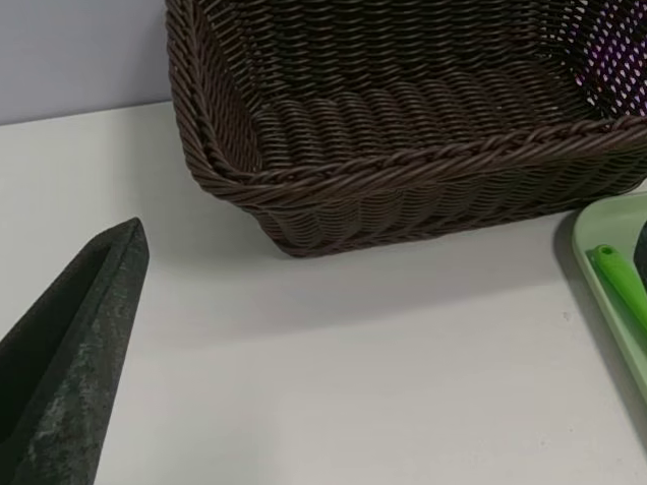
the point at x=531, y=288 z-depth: 368 millimeters
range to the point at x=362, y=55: 455 millimeters
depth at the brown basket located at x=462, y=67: 474 millimeters
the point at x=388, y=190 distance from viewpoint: 305 millimeters
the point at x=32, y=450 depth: 72 millimeters
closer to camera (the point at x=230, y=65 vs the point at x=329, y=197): The point at x=329, y=197
